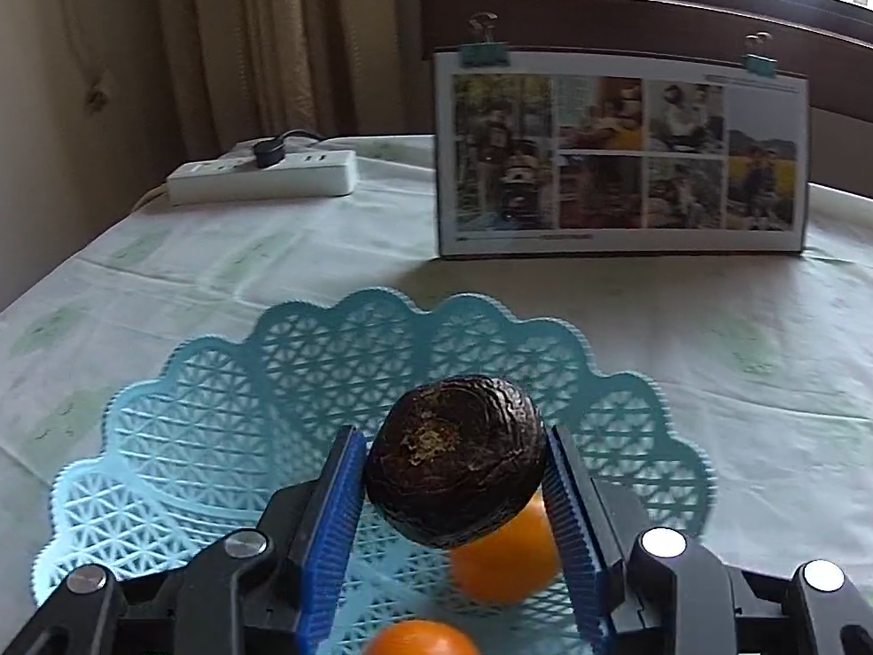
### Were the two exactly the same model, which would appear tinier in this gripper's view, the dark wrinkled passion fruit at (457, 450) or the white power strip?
the white power strip

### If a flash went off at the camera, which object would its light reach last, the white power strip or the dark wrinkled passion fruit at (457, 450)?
the white power strip

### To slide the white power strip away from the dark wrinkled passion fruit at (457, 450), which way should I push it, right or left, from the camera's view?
left

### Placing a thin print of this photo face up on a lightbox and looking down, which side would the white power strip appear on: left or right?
left

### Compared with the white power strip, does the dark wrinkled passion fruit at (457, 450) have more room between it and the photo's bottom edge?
no

